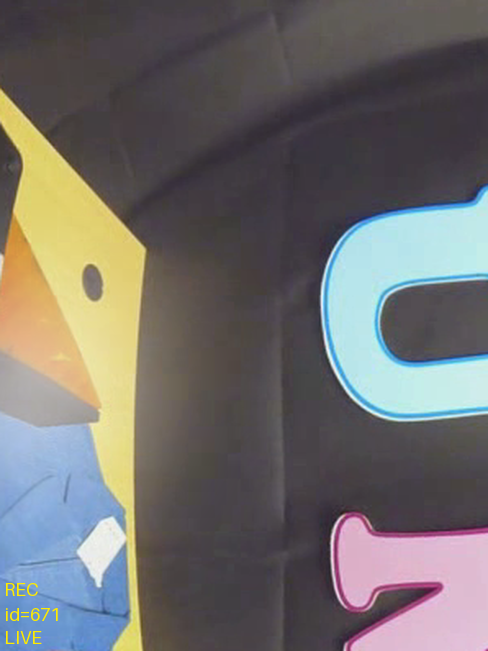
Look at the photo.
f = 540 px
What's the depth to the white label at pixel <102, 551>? Approx. 22.7 in.
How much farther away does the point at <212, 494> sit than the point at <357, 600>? Approx. 5.3 in.
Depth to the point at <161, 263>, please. Approx. 31.9 in.
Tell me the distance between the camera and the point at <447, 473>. Approx. 20.5 in.
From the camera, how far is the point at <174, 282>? Approx. 30.9 in.
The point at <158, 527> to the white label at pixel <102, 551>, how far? Approx. 4.1 in.
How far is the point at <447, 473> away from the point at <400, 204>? Approx. 14.3 in.
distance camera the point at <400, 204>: Approx. 26.4 in.
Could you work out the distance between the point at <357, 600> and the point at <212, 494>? Approx. 9.7 in.
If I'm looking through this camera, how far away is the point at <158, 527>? Approx. 25.8 in.
